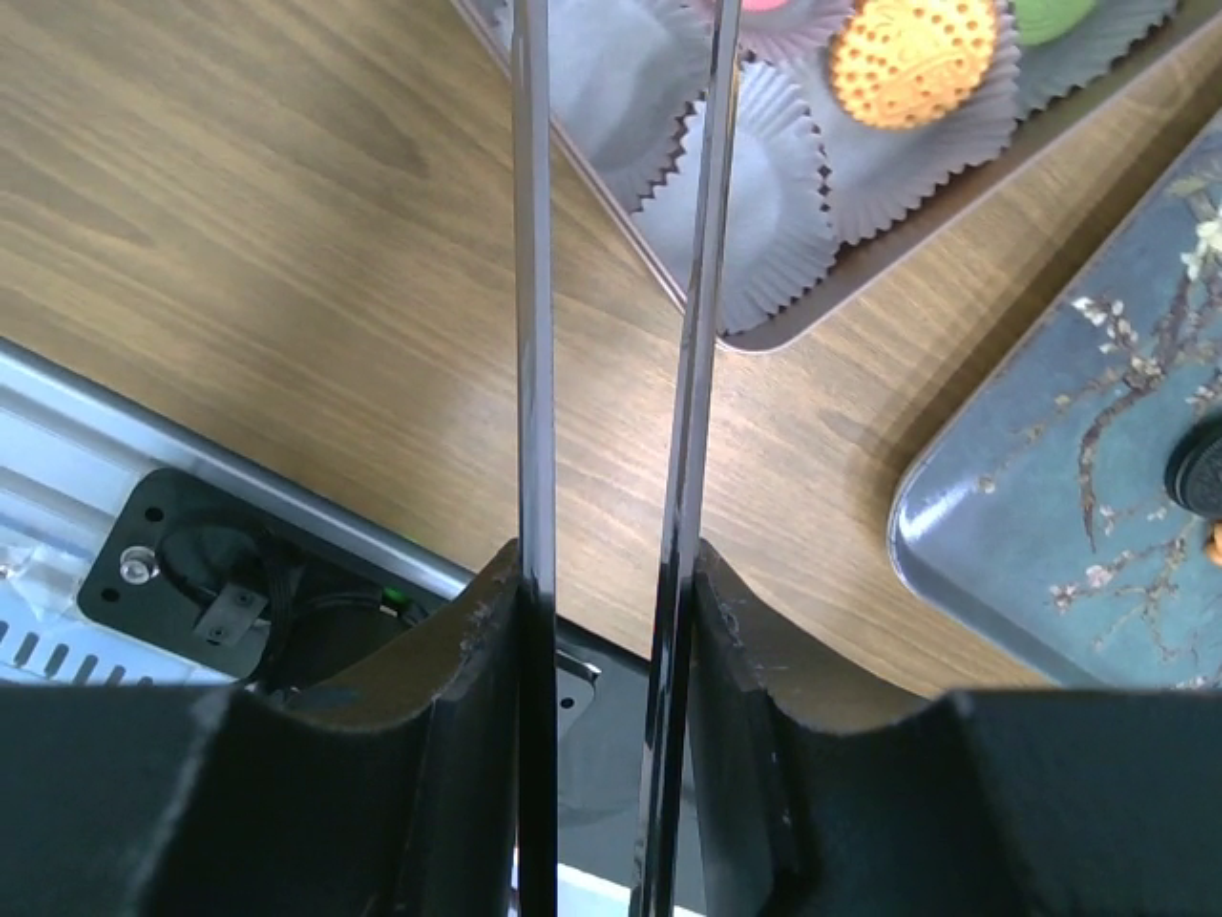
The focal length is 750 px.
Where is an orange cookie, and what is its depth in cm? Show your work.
Pixel: (909, 58)
Edges: (831, 64), (988, 64)
Size in the image = 988 - 831 = 157 px
Physical size ~ 4.7 cm
Depth = focal length * physical size / size in the image = 750 * 4.7 / 157 = 22.5 cm
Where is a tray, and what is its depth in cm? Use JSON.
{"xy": [1037, 526], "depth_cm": 33.3}
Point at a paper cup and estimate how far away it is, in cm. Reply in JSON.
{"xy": [778, 228], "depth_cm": 25.7}
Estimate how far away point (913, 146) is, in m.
0.25
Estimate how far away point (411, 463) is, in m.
0.28
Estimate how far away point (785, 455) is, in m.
0.31
